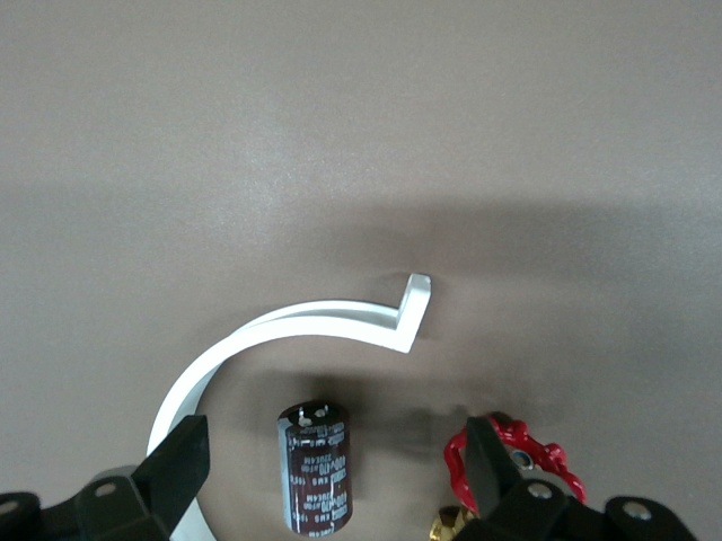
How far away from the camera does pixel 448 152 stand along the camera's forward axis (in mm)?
177

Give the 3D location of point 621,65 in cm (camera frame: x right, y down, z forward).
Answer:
(9.8, -8.0, 16.6)

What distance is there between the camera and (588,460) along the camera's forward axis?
0.188m

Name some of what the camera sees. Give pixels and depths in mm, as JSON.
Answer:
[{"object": "capacitor", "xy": [315, 467], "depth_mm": 172}]

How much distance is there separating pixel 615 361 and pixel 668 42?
0.125 meters

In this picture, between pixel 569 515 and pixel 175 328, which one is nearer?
pixel 569 515

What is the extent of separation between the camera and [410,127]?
177 millimetres

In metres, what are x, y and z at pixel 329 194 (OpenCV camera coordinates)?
(-0.015, -0.034, 0.185)

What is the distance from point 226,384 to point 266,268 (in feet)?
0.192

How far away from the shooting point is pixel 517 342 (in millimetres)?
185

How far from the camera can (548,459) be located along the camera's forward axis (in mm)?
166

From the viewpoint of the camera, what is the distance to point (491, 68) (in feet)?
0.560

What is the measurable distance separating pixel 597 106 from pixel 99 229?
218 millimetres

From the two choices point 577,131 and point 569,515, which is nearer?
point 569,515

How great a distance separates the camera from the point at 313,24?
0.576 ft

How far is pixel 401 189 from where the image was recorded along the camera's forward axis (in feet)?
0.594

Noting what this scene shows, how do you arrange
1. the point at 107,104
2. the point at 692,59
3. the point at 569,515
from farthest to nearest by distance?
the point at 107,104 → the point at 692,59 → the point at 569,515

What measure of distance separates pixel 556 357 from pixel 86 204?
21.9cm
